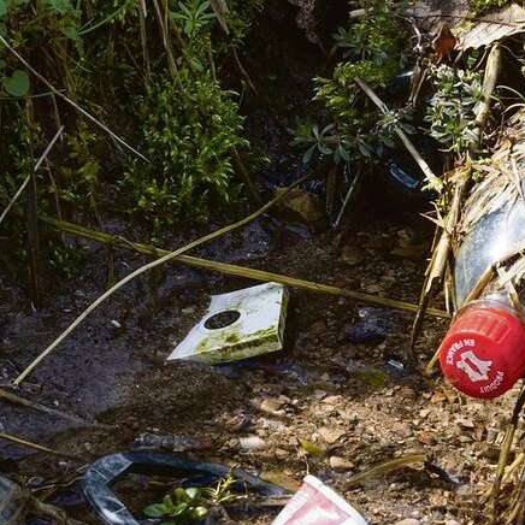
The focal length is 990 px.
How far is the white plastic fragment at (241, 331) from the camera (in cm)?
278.3
